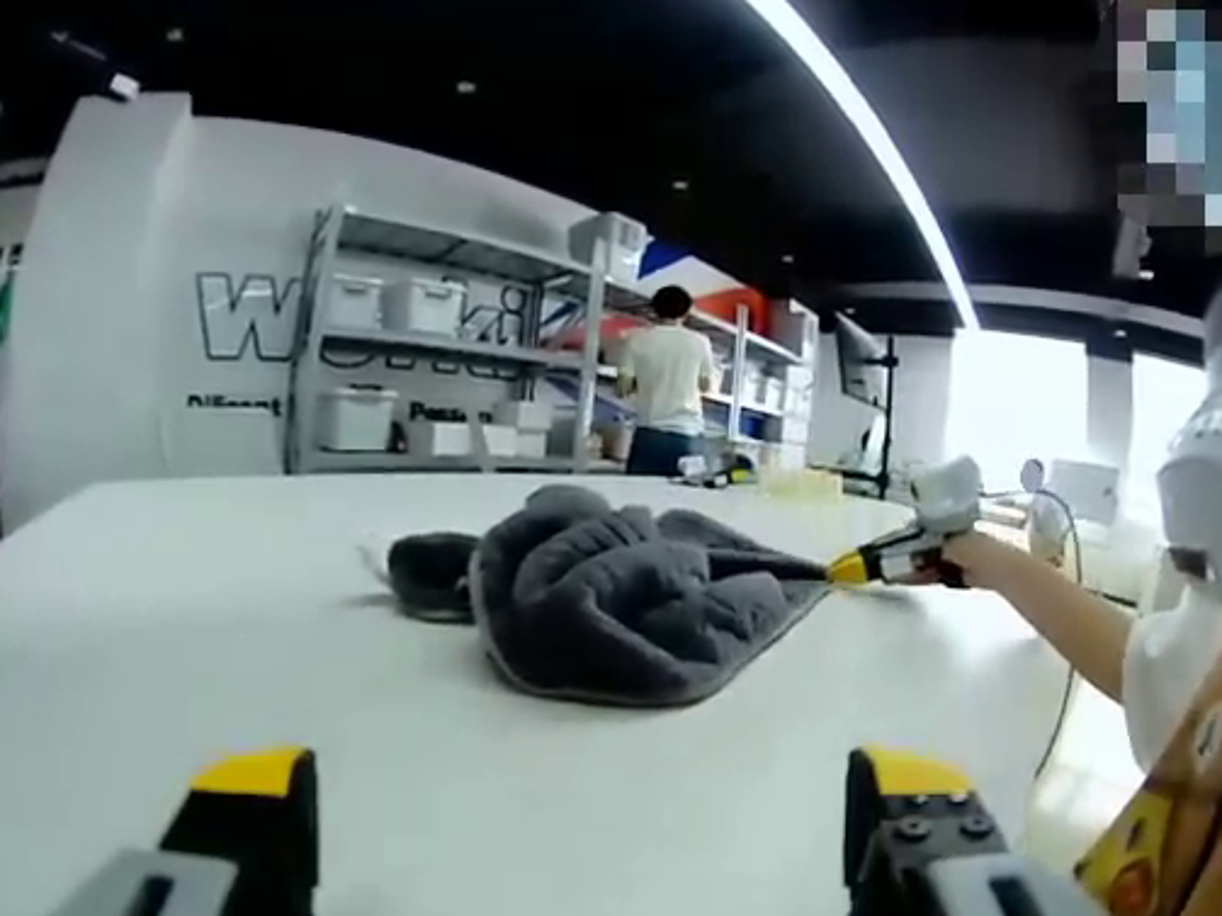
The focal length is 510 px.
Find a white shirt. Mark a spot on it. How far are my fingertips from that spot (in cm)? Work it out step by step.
Where the fingertips would meet: pixel (592, 714), depth ≈ 12.4 cm
White shirt: pixel (669, 358), depth ≈ 252.0 cm
Ahead = object depth − fingertip depth = 252.0 − 12.4 = 239.6 cm
Right of the fingertips ≈ 34.7 cm
Down from the fingertips ≈ -86.9 cm
Distance = √(ahead² + right² + down²) = √(239.6² + 34.7² + (-86.9)²) = 257.2 cm
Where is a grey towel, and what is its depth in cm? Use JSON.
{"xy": [603, 606], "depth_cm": 26.2}
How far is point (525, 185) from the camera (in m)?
3.02
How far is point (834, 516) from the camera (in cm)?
108.9
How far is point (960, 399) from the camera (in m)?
4.81
